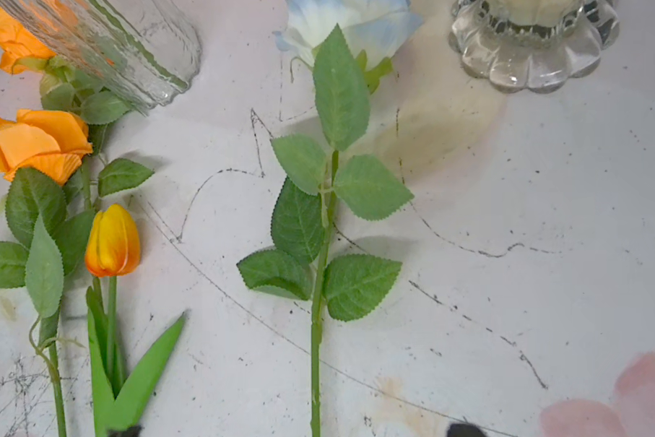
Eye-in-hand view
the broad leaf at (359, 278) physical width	0.04 m
